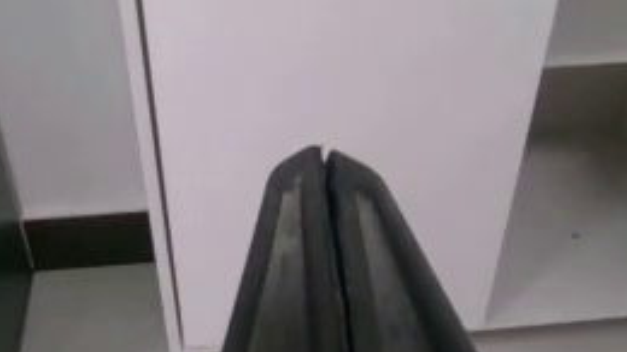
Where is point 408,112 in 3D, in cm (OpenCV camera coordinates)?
(5.8, -3.9, 50.0)

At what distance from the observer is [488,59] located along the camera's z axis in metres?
0.489

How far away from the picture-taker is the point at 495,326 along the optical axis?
2.026ft

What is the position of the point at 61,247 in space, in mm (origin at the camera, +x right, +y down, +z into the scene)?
(-268, 76, 817)

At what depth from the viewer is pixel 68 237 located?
0.813m

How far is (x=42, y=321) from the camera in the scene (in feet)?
2.538

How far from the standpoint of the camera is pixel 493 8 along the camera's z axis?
18.49 inches

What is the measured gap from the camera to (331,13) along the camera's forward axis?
0.452 m

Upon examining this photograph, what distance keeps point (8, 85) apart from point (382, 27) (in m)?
0.409

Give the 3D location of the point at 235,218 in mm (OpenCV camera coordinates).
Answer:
(-53, 29, 525)

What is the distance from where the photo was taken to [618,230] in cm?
70.1

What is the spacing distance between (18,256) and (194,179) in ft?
1.161

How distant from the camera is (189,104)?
472mm

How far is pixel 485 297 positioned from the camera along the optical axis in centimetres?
60.2

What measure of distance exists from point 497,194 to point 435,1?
154 mm

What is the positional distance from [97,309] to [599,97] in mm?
545
